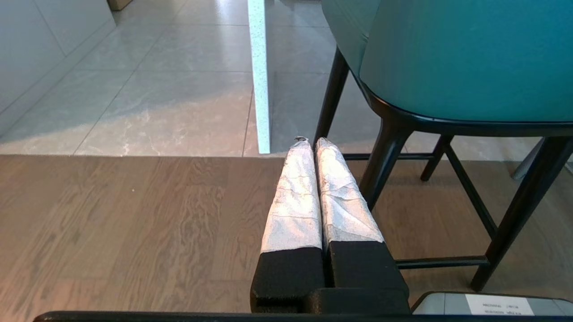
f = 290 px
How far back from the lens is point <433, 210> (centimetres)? 91.9 centimetres
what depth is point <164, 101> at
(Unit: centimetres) 127.5 centimetres
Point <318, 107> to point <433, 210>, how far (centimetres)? 62.6 centimetres
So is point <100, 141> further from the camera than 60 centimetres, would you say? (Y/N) Y
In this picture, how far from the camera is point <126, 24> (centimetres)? 185.7 centimetres
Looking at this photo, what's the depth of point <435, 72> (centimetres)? 28.2 centimetres
